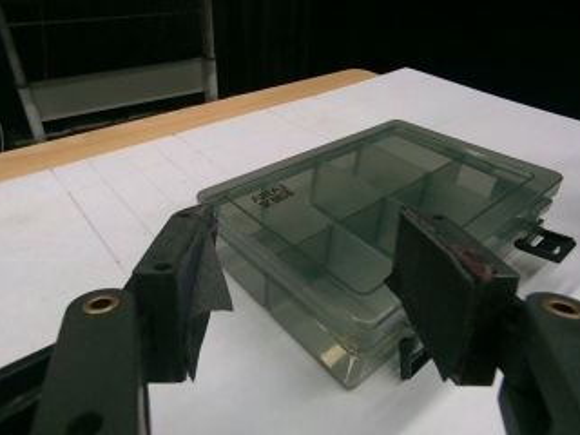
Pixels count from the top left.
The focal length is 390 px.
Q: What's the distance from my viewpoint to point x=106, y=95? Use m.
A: About 1.530 m.
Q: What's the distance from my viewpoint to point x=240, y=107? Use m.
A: About 0.515 m.
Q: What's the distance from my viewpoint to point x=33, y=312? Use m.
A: About 0.211 m.
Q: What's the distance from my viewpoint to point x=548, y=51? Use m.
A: About 0.929 m.
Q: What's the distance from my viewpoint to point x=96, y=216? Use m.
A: About 0.285 m.
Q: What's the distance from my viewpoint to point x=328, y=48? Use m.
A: About 1.849 m.
